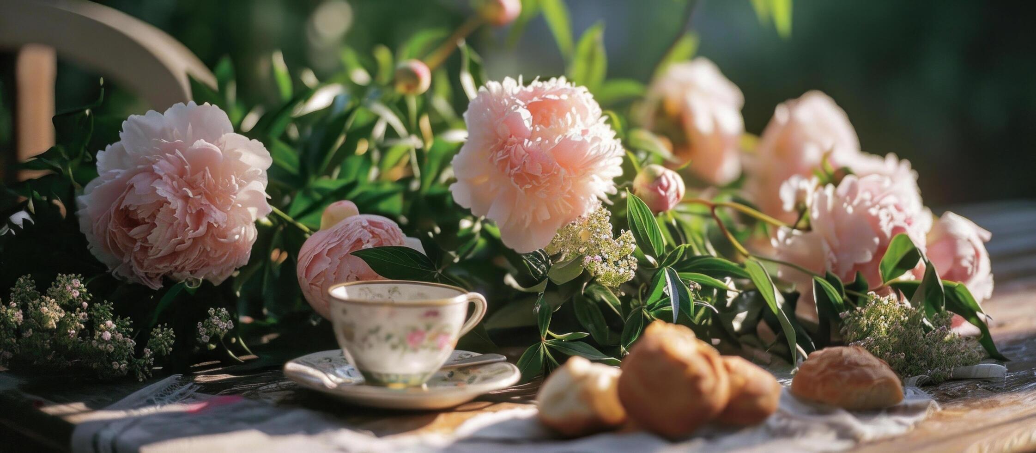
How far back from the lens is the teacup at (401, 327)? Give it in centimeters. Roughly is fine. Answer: 72 cm
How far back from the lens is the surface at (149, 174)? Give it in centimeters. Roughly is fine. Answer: 82 cm
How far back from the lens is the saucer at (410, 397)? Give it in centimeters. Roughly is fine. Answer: 72 cm
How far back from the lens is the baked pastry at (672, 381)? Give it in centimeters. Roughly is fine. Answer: 68 cm
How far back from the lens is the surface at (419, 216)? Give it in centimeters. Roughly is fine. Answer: 96 cm
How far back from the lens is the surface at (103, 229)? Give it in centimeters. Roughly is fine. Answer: 82 cm
